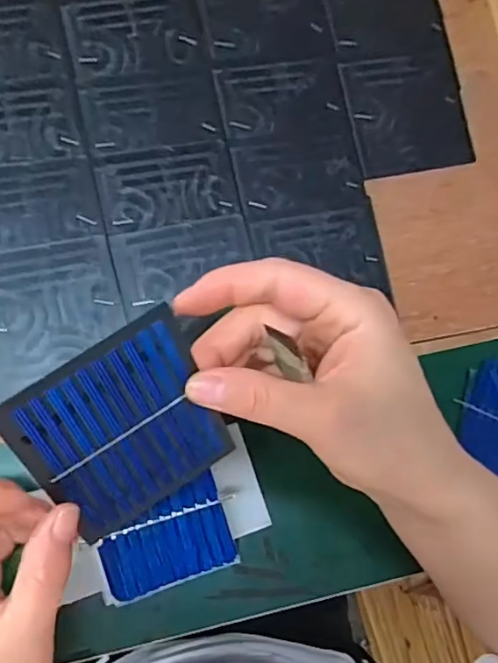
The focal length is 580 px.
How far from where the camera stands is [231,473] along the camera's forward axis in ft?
1.096

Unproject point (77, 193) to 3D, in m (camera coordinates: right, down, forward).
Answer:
(-0.098, -0.072, 0.332)

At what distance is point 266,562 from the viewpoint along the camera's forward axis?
333 millimetres

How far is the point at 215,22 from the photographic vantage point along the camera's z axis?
1.269ft

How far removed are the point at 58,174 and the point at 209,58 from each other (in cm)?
11.9

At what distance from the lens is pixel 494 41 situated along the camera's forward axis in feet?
1.431

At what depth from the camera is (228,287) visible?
0.245 m

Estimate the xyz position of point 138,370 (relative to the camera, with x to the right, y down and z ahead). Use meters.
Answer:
(-0.046, 0.018, 0.228)

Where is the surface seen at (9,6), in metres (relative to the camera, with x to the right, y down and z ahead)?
(-0.139, -0.177, 0.357)

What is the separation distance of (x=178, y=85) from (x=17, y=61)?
0.091 meters

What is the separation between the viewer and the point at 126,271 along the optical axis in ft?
1.083

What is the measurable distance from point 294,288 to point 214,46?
0.208 m

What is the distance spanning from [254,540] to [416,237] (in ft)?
0.699

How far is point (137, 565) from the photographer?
291 mm

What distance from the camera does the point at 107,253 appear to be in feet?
1.079

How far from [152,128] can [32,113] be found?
67mm

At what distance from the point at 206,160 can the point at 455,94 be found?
0.172 m

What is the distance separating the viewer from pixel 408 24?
42.2 centimetres
